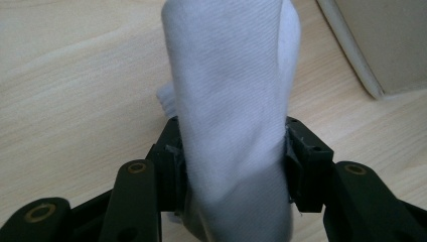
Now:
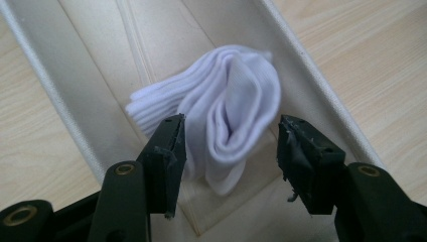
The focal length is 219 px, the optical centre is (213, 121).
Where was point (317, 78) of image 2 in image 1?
moved
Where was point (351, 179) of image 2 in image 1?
on the gripper
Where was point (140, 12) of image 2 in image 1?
out of view
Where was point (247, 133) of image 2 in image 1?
moved
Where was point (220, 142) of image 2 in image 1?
moved
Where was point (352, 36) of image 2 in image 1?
out of view
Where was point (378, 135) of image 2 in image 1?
out of view
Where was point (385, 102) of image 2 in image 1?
out of view
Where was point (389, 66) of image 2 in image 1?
out of view
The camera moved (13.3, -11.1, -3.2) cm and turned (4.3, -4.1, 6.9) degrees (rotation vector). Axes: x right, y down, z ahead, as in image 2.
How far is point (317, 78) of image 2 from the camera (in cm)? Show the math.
Same point in image 1: it moved, so can't triangulate
Estimated depth ≈ 9.5 cm
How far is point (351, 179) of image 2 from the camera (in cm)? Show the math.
Same point in image 1: it moves with the camera, so can't triangulate
Estimated depth ≈ 6.4 cm
